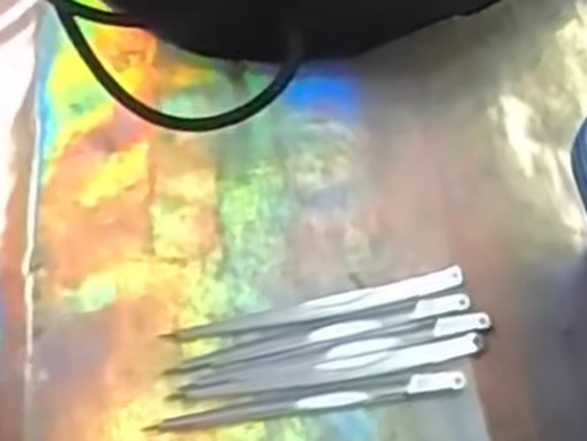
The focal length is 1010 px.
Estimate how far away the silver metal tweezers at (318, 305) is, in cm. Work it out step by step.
Edge pixels: (179, 342), (464, 278)
Physical size parallel to the image plane ≈ 10.4 cm
Size in pixels = √((464 − 179)² + (342 − 278)²) = 292 px
Distance from the camera = focal length × physical size ÷ size in pixels = 1010 × 10.4 ÷ 292 = 36.0 cm
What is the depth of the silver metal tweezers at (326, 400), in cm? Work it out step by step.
Edge pixels: (147, 430), (467, 378)
Physical size parallel to the image plane ≈ 11.1 cm
Size in pixels = √((467 − 147)² + (430 − 378)²) = 324 px
Distance from the camera = focal length × physical size ÷ size in pixels = 1010 × 11.1 ÷ 324 = 34.6 cm
